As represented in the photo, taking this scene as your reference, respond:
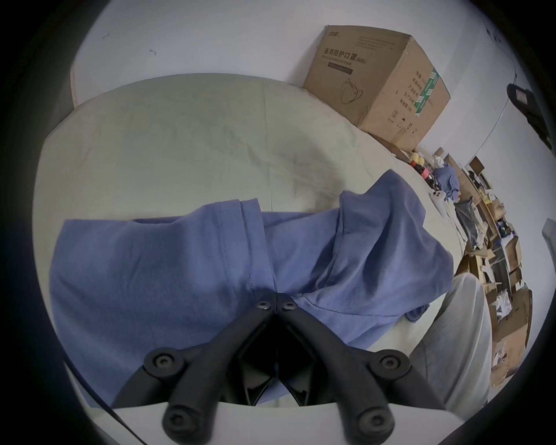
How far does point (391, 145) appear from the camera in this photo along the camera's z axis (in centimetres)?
61.6

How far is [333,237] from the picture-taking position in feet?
0.511

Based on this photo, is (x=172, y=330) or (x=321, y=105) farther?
(x=321, y=105)

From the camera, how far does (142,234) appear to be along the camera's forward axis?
0.111 metres

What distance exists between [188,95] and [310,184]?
427 mm

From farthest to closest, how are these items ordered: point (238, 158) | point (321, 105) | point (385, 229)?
point (321, 105)
point (238, 158)
point (385, 229)

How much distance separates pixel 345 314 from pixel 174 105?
49.3cm

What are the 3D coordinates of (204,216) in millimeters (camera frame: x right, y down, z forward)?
(-57, -5, 119)

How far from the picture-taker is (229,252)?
116 millimetres

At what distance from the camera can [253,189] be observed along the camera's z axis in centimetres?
18.6

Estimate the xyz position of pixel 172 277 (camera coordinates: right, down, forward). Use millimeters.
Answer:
(-81, 41, 105)

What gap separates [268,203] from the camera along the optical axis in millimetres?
180

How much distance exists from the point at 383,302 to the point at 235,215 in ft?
0.513

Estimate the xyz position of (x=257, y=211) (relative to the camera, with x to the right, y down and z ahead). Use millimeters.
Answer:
(-16, -9, 127)

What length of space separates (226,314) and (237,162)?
0.178m

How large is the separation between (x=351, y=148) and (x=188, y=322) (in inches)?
17.46

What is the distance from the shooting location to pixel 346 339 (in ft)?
0.378

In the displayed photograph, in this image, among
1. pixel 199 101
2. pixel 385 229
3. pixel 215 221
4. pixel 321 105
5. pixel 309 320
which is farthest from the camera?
pixel 321 105

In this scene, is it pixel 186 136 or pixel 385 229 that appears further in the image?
pixel 186 136

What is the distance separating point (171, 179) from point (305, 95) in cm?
78.8

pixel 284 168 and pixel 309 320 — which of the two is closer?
pixel 309 320

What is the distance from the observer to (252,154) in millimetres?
222

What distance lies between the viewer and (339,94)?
58.4 centimetres
